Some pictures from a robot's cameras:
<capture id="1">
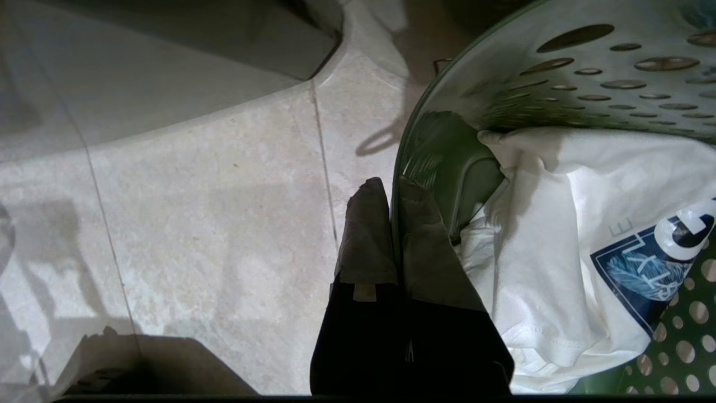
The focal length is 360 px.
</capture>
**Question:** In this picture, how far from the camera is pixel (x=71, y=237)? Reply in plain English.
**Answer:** I'd estimate 54.9 cm.

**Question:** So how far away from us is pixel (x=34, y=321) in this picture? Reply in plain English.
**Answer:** 60.4 cm from the camera.

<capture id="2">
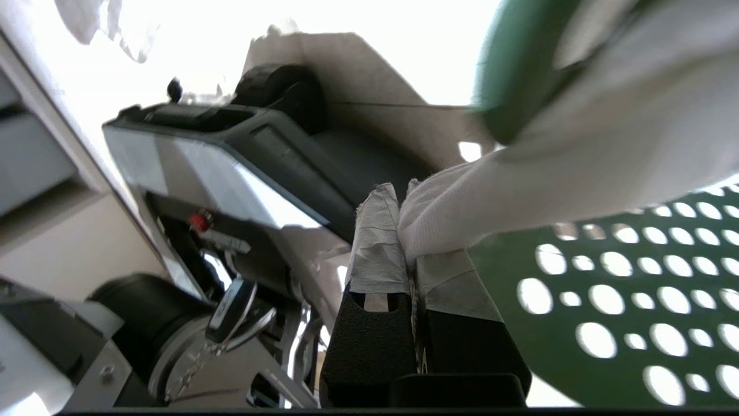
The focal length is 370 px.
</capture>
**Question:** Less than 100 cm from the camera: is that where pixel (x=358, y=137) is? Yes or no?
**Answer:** Yes.

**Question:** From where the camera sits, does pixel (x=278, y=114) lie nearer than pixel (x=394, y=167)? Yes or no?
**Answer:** Yes.

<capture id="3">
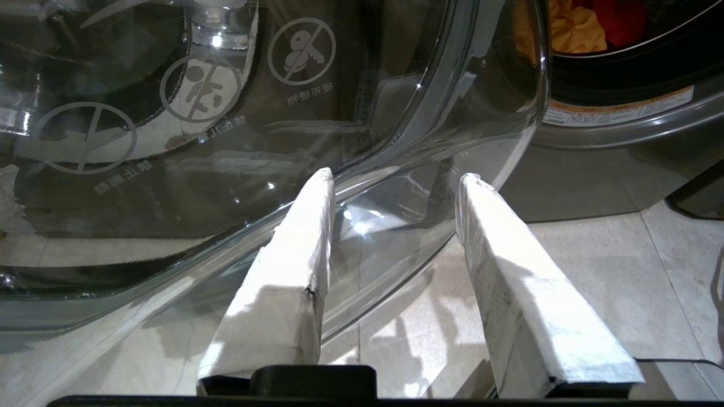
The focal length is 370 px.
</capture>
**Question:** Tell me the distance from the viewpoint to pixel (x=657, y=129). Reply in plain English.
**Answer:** About 60.1 cm from the camera.

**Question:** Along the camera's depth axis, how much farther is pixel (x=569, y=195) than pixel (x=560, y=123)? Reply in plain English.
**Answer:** 17.9 cm, approximately.

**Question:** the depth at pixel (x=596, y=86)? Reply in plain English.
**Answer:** About 56.9 cm from the camera.

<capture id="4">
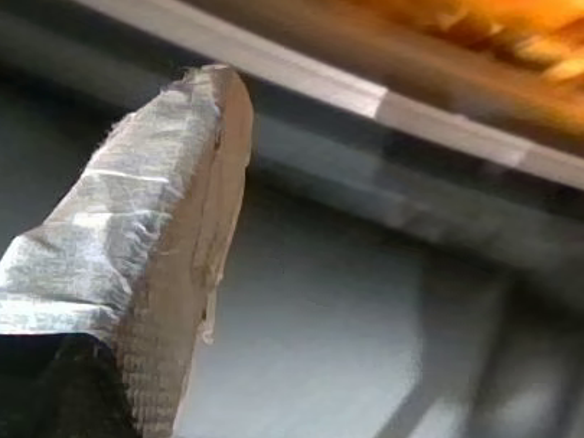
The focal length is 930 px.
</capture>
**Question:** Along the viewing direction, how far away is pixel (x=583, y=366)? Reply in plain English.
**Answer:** Pixel (x=583, y=366) sits about 21.8 cm away.

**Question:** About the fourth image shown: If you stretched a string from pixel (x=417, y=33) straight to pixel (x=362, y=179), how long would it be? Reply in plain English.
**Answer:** approx 4.5 cm

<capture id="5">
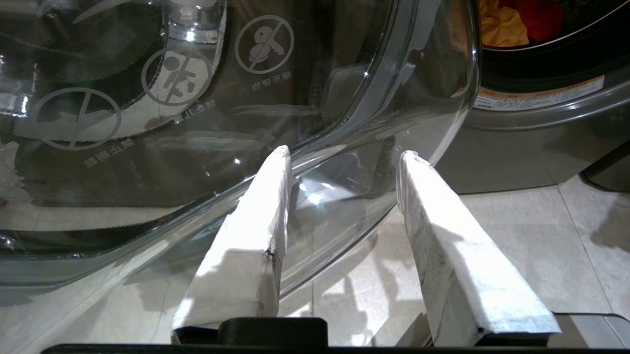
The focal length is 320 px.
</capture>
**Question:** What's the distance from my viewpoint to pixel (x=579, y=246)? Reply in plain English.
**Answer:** It's about 82.4 cm away.

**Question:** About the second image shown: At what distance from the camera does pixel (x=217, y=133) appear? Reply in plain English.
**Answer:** I'd say 36.0 cm.

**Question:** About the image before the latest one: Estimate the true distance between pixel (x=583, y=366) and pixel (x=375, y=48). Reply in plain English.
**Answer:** That's roughly 9.3 cm.

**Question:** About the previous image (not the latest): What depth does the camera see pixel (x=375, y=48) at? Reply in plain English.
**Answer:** It's about 23.3 cm away.

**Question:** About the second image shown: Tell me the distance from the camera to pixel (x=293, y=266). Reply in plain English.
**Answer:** I'd say 41.2 cm.

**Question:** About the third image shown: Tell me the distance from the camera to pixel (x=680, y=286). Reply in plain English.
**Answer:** 82.2 cm.

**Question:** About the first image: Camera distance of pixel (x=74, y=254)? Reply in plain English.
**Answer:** About 55.6 cm.

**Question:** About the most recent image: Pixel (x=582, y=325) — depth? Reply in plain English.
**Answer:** Looks like 71.6 cm.

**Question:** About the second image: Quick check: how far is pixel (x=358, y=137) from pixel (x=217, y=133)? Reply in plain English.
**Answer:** Straight line: 24.4 cm.

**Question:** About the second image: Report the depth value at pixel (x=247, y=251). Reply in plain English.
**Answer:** It's about 46.8 cm away.

